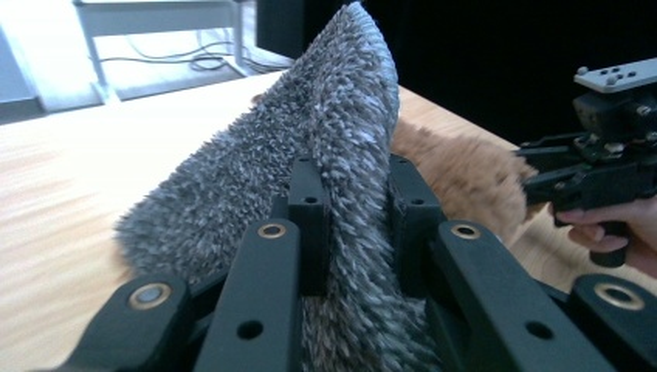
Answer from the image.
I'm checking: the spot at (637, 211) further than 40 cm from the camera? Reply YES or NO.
NO

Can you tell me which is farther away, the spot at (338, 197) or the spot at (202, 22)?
spot at (202, 22)

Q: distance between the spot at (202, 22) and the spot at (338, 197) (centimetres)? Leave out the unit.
201.5

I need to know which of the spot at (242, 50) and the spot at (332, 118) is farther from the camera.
spot at (242, 50)

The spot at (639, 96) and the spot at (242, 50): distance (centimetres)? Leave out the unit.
215.3

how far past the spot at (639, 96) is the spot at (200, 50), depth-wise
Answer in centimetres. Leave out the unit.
191.5

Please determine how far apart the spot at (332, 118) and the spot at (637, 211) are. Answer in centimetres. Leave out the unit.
26.8

